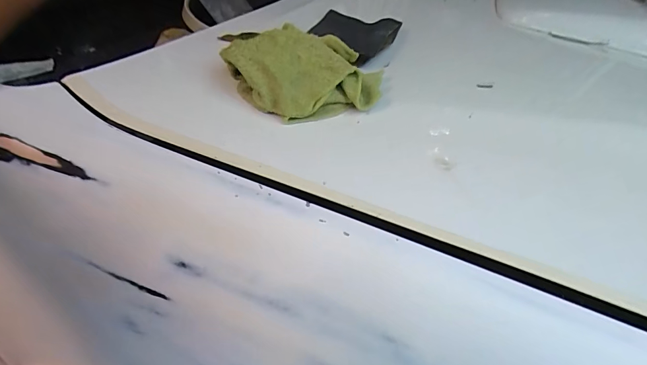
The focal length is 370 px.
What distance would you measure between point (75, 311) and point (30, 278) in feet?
0.198

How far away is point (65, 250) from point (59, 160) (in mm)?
83

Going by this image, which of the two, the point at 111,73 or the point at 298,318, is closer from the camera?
the point at 298,318

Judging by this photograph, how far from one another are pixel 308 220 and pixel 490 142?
20.3 cm

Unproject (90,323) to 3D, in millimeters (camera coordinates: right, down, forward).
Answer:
(-231, 140, 372)

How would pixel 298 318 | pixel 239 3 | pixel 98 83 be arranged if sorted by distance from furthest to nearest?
pixel 239 3 → pixel 98 83 → pixel 298 318

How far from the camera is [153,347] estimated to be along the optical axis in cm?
35.1

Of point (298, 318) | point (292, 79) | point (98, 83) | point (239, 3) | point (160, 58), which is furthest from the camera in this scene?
point (239, 3)

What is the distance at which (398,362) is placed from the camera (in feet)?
0.895

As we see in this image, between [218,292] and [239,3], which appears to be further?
[239,3]

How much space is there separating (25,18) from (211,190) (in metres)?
0.350

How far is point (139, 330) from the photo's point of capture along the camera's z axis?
350 mm

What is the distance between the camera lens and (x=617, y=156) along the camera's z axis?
14.25 inches

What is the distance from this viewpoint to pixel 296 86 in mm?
342

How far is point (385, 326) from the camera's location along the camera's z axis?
0.272 metres

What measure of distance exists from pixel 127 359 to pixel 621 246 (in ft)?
1.572

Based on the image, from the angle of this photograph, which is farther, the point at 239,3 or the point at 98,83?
the point at 239,3

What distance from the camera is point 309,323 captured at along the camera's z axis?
0.287 m

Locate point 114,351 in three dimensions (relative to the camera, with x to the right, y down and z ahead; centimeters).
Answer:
(-20.9, 16.8, 37.4)

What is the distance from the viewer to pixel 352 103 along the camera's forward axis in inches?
14.60

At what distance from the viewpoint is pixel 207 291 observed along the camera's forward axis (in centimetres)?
30.7

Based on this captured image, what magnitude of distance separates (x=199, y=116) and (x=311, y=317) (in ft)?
0.690

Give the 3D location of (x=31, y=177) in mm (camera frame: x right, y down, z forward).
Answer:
(-265, -4, 340)
